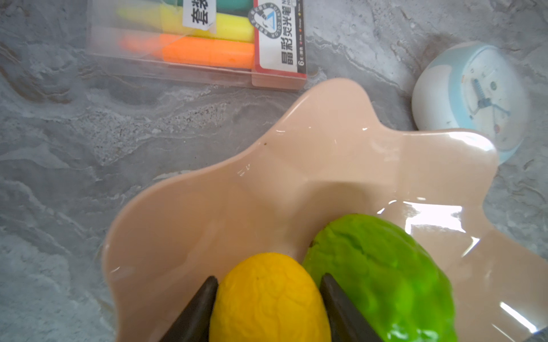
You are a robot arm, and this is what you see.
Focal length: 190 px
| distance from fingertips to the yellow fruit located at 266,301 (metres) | 0.027 |
